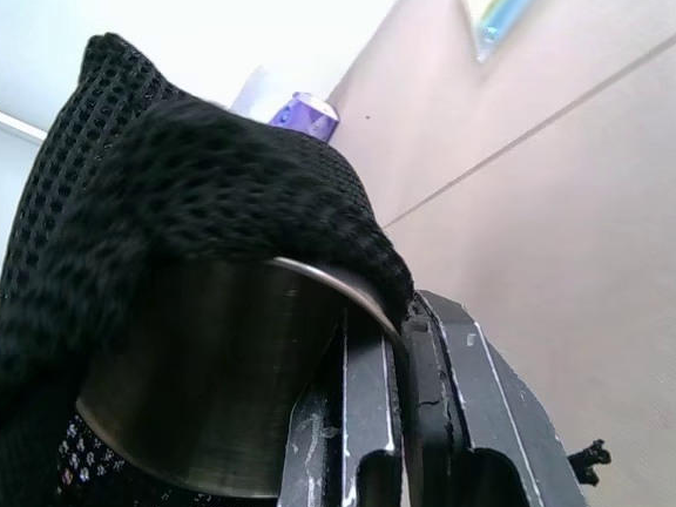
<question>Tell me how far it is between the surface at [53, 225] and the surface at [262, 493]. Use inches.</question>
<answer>3.2 in.</answer>
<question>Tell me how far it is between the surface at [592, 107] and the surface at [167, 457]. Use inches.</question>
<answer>9.6 in.</answer>
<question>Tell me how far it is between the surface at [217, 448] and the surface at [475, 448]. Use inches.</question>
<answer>3.1 in.</answer>
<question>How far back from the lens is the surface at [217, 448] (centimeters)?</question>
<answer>11.4 cm.</answer>
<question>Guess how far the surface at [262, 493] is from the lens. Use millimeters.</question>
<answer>117 mm.</answer>
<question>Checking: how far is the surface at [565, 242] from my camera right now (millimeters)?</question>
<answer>211 mm.</answer>
